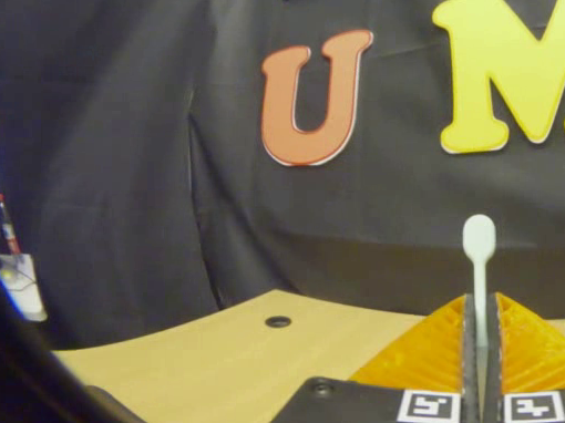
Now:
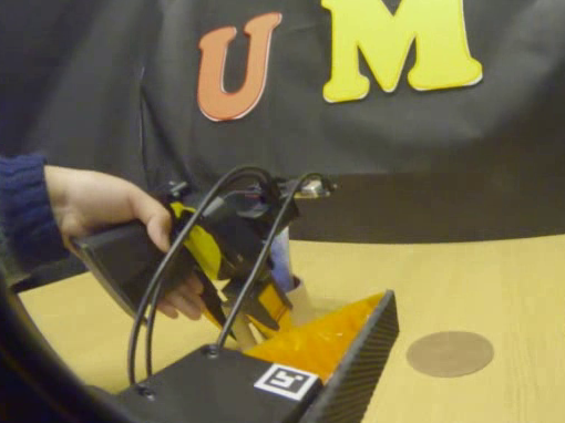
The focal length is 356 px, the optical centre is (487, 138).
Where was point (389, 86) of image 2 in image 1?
[538, 135]
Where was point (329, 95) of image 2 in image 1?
[450, 143]
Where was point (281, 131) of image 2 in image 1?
[378, 184]
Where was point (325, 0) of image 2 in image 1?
[437, 16]
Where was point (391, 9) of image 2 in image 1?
[535, 31]
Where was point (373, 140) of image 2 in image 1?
[515, 204]
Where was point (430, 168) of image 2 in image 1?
out of view
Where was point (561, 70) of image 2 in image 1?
out of view
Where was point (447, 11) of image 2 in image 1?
out of view
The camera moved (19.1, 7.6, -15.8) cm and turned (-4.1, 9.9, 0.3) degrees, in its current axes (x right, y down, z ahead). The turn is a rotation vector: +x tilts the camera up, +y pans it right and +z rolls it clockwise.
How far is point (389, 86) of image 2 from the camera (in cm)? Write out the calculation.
Same point in image 1: (538, 135)
Lens distortion: too large to triangulate
Depth ≈ 71.6 cm
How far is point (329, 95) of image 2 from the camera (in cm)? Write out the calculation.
Same point in image 1: (450, 143)
Lens distortion: too large to triangulate
Depth ≈ 72.3 cm
